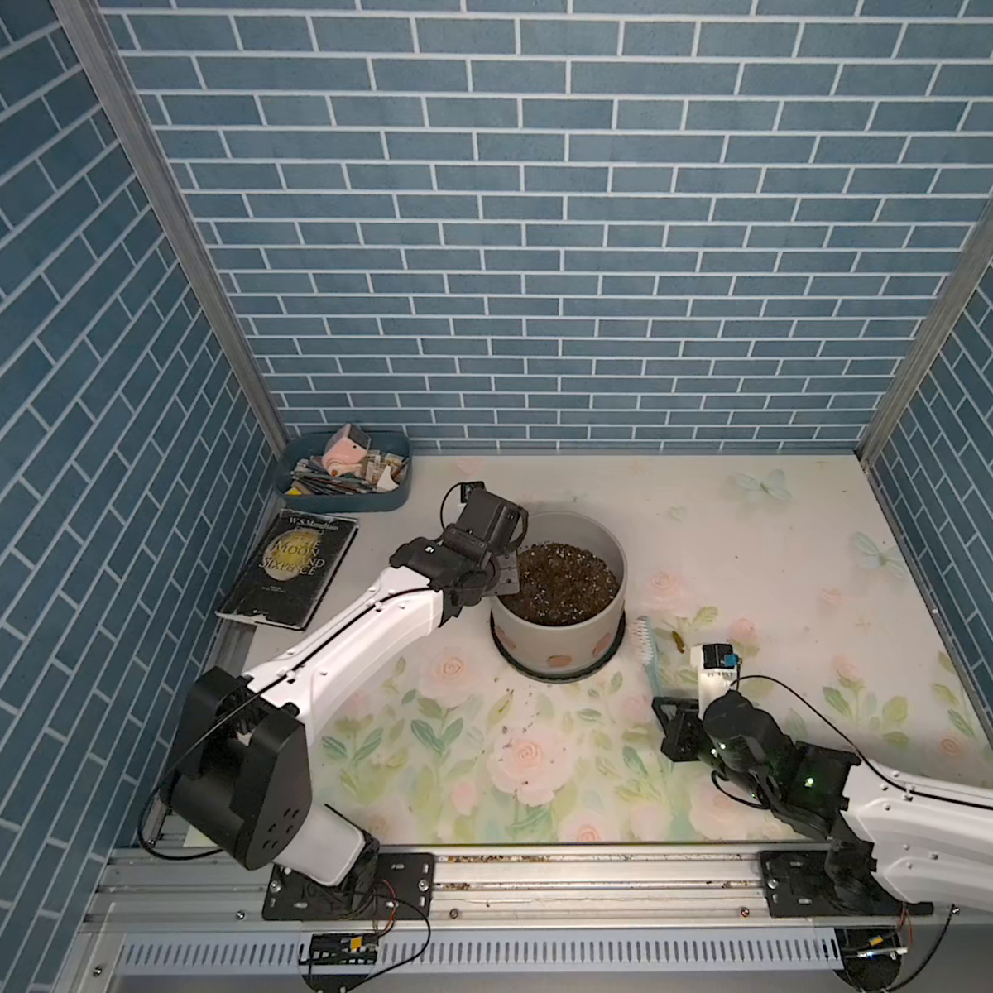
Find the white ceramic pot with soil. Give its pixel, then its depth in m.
(569, 612), 0.885 m
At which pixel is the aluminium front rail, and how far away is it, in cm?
(614, 916), 74.1 cm
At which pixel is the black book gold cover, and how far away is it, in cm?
(286, 578), 101.9 cm
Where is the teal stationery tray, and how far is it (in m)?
(321, 473), 1.148 m
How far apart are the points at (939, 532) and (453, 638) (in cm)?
84.6
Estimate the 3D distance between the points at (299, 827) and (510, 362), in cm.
81.8
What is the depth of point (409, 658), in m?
0.946
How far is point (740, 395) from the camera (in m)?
1.164
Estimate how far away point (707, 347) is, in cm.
106.9
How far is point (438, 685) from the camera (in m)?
0.924
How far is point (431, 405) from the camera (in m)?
1.183
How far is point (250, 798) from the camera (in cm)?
42.6
